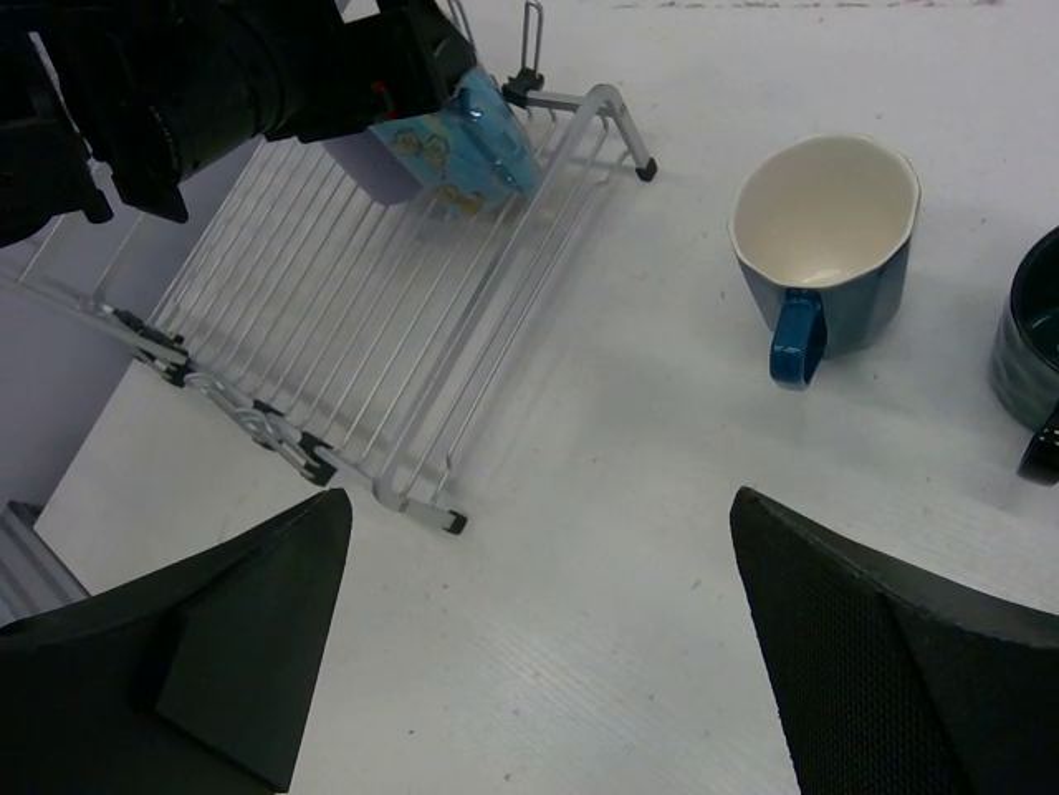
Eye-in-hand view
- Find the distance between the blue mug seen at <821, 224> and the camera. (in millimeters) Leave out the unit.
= 301
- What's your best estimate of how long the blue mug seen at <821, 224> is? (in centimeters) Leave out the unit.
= 11.1
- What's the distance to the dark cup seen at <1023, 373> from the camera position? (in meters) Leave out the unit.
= 0.286
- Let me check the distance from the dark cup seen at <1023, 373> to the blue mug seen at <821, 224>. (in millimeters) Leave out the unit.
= 111
